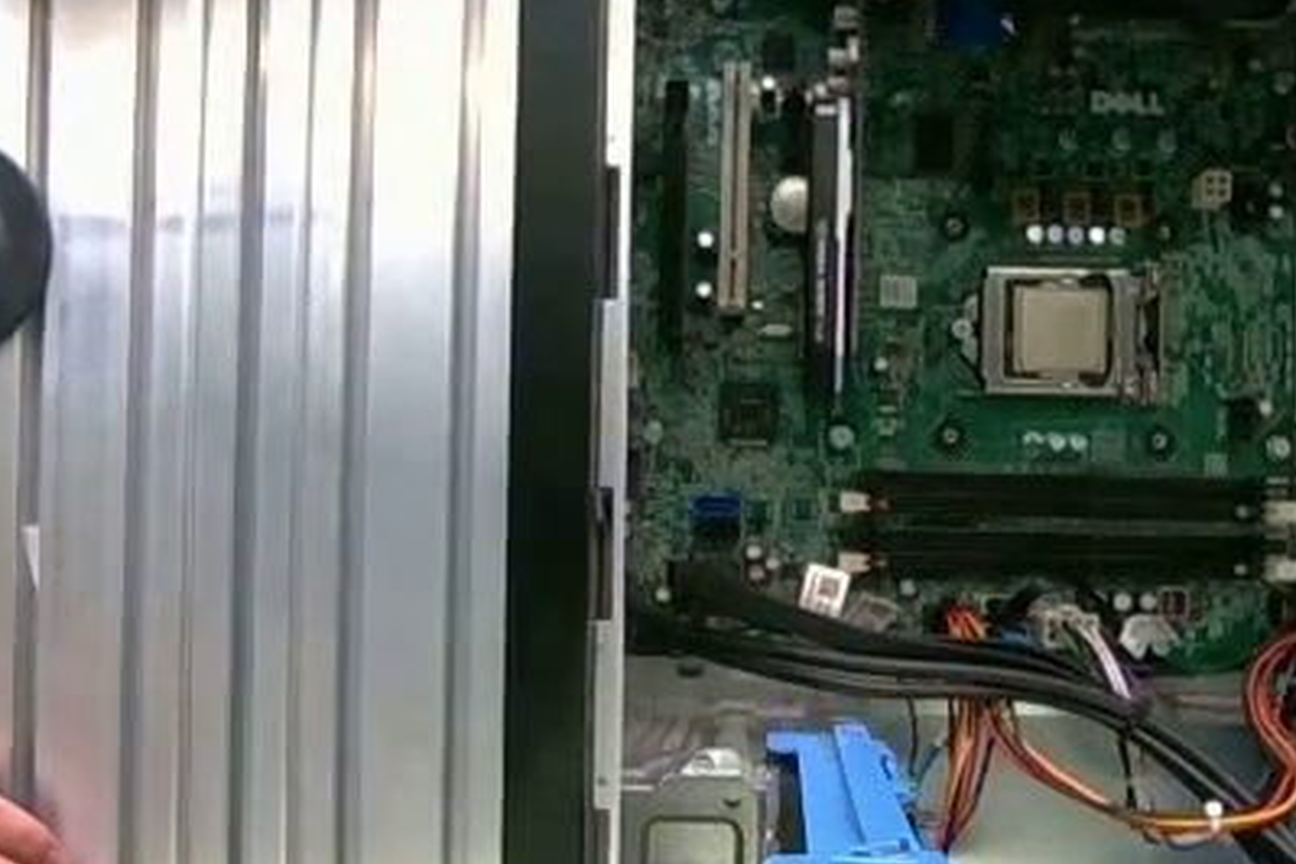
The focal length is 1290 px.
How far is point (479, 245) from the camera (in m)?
0.467
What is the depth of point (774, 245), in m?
0.452
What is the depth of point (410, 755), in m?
0.466
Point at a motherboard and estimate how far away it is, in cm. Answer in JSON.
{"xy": [969, 271], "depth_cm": 45.6}
